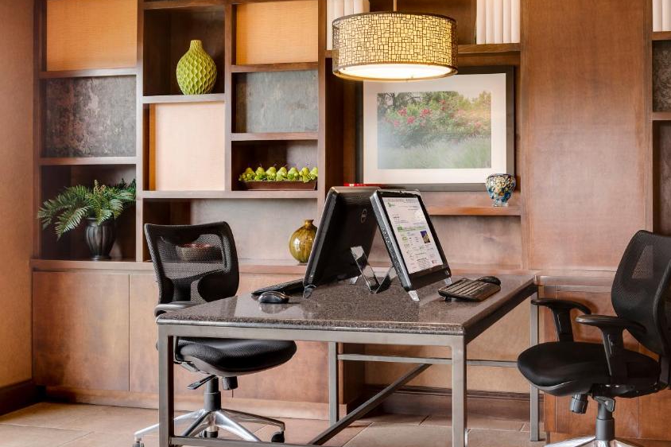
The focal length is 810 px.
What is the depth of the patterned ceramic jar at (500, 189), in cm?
439.8
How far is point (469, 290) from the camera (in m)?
2.963
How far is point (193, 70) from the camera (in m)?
4.727
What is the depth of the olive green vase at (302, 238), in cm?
450.4
